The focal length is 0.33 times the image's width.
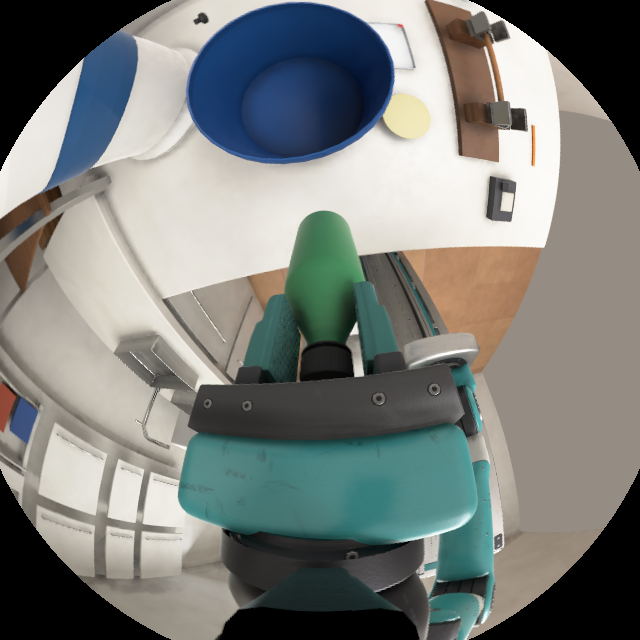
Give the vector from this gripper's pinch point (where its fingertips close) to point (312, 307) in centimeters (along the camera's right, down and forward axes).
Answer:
(-0.7, -0.2, -1.1)

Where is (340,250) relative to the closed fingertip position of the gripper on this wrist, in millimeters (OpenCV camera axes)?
(11, -43, 10)

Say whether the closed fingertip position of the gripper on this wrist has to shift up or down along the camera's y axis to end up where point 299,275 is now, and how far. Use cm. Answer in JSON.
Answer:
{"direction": "up", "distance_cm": 2.3}

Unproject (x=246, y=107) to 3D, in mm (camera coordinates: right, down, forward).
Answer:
(-164, -473, 282)

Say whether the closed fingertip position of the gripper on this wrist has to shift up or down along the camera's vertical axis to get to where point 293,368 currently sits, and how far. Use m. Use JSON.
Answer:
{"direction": "down", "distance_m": 0.032}

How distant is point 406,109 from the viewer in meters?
0.262

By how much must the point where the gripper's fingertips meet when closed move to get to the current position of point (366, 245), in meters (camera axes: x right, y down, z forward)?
(0.124, -0.198, 0.415)

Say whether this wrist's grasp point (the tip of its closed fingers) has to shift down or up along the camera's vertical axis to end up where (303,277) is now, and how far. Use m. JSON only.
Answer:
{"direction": "up", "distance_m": 0.021}

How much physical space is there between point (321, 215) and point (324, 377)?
15.9 centimetres

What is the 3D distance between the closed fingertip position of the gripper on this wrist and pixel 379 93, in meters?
0.366

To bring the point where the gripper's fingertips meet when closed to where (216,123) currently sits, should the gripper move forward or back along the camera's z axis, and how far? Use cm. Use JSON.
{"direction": "forward", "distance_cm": 8.1}

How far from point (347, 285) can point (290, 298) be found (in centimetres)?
3.7

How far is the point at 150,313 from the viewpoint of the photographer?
0.666 metres

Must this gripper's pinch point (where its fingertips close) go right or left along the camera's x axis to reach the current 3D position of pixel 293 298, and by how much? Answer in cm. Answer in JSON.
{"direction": "left", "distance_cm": 1.9}

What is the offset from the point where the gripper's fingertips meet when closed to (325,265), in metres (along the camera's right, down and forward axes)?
(0.001, -0.028, -0.004)

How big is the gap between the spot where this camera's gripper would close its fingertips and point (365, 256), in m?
0.992

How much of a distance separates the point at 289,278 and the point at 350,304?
0.044 meters

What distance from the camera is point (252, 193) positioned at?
0.445 metres

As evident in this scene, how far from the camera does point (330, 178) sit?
42.3 cm

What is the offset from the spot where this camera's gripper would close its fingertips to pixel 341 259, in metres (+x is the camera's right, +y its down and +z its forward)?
(0.011, -0.034, 0.001)
